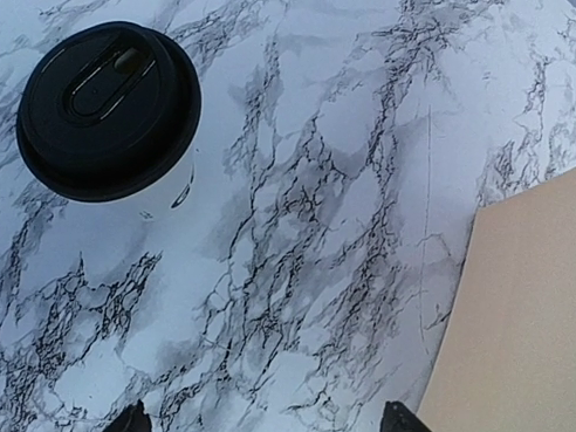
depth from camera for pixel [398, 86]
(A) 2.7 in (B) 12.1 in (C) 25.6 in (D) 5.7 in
B
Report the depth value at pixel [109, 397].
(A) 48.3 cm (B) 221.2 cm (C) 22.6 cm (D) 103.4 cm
C
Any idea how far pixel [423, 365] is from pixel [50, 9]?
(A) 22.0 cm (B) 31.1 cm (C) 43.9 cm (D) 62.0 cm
C
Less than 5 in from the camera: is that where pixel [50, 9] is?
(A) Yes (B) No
B
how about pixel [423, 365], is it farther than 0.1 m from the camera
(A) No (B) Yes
B
